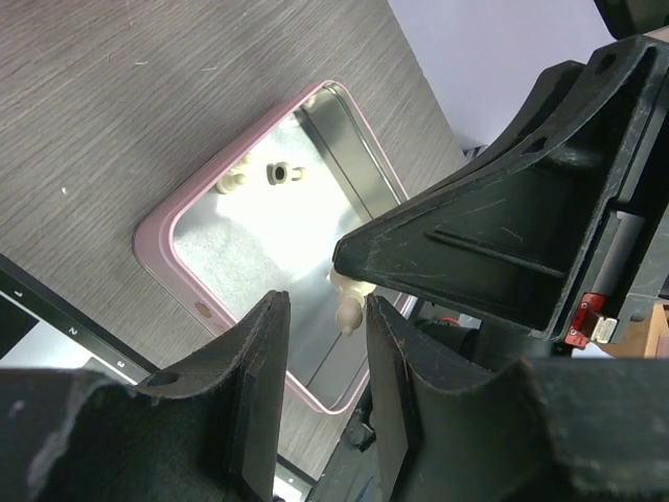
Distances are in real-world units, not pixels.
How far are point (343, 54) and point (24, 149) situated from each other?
0.276m

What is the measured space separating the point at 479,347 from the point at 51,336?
309 millimetres

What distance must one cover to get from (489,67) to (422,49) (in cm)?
8.2

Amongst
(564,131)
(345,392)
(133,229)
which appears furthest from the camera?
(345,392)

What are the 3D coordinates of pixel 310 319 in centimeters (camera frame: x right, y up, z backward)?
(-2.0, -5.5, -34.3)

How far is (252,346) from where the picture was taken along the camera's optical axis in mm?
92

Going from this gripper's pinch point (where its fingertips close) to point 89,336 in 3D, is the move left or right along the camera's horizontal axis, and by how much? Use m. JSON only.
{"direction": "left", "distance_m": 0.130}

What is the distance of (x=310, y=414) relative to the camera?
344 millimetres

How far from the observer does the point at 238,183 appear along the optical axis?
0.279 m

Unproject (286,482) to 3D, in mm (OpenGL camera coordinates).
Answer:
(-36, -172, -305)

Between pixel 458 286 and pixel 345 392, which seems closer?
pixel 458 286

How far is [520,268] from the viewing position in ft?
0.485

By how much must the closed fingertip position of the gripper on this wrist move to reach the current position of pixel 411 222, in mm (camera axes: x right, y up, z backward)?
(30, 29, 3)

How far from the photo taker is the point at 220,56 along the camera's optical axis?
297 millimetres

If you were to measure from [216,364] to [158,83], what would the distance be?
0.808 feet

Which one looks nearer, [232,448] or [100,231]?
[232,448]

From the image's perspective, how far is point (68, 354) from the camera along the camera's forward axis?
0.213 meters

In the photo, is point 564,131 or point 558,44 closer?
point 564,131

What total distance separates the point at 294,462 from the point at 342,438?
0.184 feet

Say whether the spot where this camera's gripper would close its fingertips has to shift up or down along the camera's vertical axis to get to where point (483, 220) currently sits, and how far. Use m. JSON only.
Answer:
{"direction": "up", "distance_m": 0.030}

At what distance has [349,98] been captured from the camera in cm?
30.6

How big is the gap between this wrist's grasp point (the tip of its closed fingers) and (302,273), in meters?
0.191

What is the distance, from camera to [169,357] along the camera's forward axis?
0.265 metres

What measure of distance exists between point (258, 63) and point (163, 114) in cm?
9.4

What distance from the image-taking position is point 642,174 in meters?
0.130

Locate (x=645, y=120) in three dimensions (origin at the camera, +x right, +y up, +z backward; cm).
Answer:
(9.5, 4.0, -12.4)

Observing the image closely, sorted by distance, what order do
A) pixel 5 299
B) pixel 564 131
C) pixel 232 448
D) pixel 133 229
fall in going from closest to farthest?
pixel 232 448, pixel 564 131, pixel 5 299, pixel 133 229
